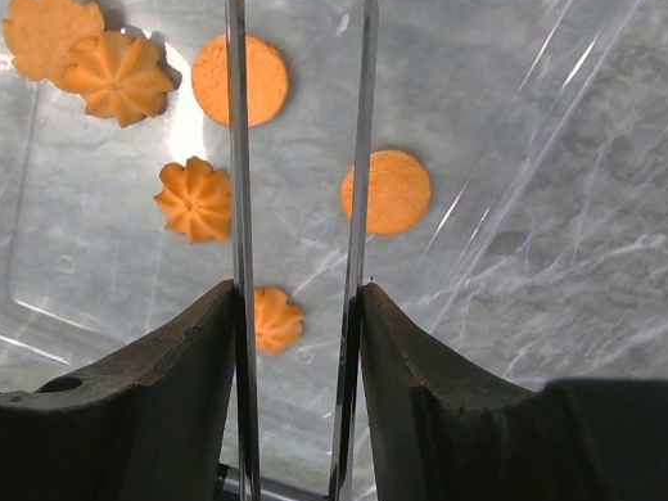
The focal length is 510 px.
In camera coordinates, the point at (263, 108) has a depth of 0.224 m.
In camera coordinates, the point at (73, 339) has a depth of 0.297 m.
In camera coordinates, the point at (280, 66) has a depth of 0.215 m.
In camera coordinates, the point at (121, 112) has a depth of 0.221 m.
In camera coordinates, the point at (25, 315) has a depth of 0.290 m.
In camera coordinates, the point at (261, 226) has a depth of 0.259 m.
